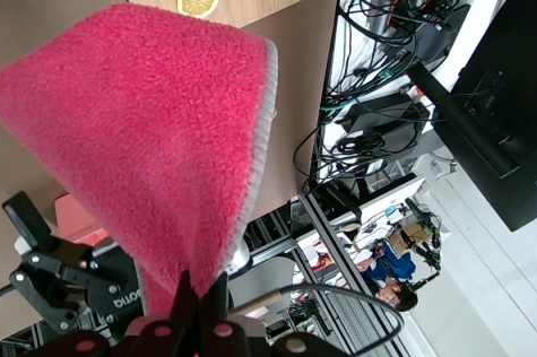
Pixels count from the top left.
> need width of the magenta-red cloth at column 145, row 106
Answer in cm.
10.6 cm.
